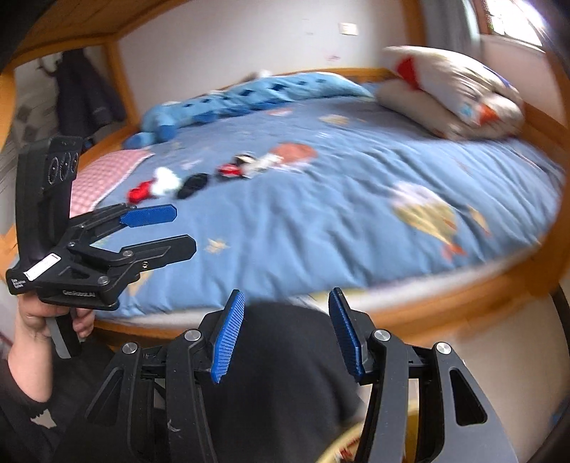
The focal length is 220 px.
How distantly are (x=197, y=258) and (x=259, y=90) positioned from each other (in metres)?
1.09

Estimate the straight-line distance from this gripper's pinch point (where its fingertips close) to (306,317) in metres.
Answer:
0.06

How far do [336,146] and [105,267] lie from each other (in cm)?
53.2

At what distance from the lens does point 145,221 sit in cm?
18.8

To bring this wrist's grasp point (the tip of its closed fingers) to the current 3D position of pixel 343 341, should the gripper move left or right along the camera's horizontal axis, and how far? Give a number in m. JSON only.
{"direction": "right", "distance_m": 0.025}

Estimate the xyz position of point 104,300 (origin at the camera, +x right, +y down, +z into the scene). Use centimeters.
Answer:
(-9.6, 3.3, 8.5)

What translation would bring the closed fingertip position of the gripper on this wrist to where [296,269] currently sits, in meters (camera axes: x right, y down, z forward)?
(0.014, 0.002, 0.146)

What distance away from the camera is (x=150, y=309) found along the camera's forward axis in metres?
0.28

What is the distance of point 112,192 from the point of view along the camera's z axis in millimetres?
615

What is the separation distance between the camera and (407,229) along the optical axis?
0.27 m

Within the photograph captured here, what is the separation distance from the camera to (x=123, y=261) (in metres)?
0.10

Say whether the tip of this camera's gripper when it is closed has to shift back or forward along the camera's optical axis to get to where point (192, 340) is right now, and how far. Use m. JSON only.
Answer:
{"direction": "back", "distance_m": 0.057}

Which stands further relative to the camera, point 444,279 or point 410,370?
point 444,279

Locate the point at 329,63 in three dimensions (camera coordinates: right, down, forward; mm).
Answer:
(288, -1112, 1033)

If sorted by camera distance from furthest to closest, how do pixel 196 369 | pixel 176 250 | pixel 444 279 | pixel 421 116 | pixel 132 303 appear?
pixel 421 116, pixel 132 303, pixel 444 279, pixel 176 250, pixel 196 369

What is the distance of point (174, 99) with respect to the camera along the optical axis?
1127mm

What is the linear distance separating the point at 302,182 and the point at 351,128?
0.40 meters

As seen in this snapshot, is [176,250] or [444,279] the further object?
[444,279]

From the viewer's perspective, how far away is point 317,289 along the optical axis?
26.6 cm

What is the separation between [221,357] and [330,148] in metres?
0.53

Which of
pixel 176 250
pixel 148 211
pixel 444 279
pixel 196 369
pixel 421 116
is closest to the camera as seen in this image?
pixel 196 369

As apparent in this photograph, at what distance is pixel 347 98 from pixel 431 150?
2.668 feet

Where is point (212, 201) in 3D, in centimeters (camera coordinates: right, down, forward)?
(-13.8, -7.4, 40.7)

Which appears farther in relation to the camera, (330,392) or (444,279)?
(444,279)

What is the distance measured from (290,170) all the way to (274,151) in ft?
0.44

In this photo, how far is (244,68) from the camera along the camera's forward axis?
104.4 centimetres

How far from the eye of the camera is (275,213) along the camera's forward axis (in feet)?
1.14
